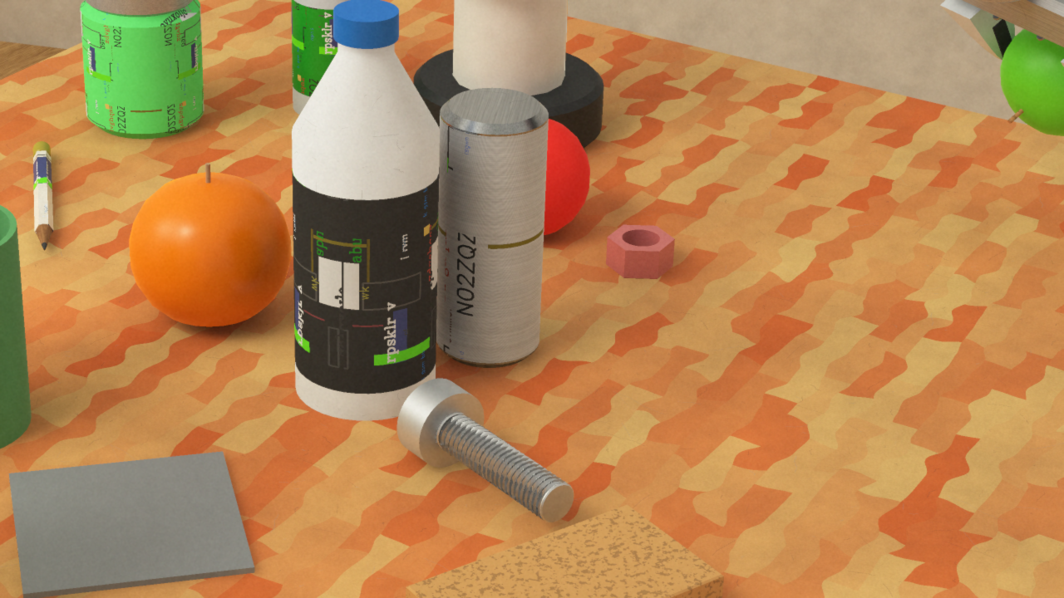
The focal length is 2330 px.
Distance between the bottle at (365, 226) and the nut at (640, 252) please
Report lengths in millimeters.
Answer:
That's roughly 230 mm.
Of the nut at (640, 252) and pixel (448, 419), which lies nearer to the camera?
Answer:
Closer: pixel (448, 419)
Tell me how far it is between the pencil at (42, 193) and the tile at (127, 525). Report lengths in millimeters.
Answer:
It's about 342 mm.
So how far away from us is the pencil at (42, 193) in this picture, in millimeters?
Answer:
Depth: 1320 mm.
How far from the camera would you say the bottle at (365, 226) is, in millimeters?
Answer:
Depth: 1079 mm.
